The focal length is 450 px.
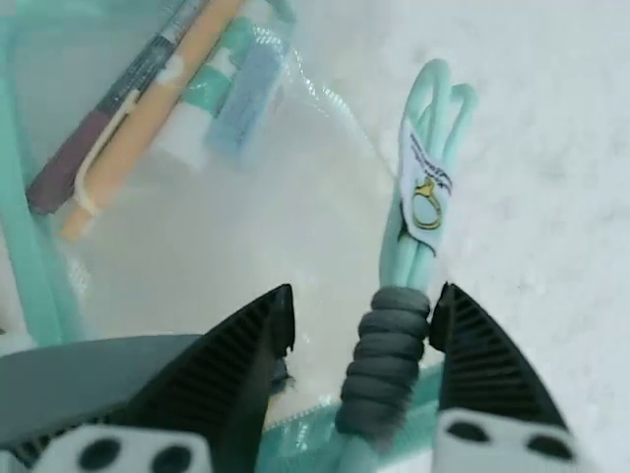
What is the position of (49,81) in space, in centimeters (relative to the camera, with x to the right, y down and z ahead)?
(-14.0, -8.0, 24.1)

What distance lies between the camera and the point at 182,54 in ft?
0.758

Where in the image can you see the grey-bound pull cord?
(390, 364)

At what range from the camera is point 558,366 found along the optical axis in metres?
0.269

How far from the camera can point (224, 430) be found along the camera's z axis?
0.271 ft

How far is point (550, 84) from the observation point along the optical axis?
9.16 inches

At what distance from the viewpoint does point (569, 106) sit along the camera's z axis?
0.770 ft

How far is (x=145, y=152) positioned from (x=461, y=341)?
0.661ft

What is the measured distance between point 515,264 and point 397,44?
0.138m

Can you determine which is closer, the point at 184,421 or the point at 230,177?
the point at 184,421

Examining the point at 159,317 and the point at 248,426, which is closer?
the point at 248,426

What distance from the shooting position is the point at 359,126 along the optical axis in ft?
0.791

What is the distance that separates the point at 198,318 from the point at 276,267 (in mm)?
56

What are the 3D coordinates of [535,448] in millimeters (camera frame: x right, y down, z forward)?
(38, 37, 76)

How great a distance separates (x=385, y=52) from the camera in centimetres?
23.3

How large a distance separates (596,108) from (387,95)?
4.30 inches

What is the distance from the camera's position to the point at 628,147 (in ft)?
0.782
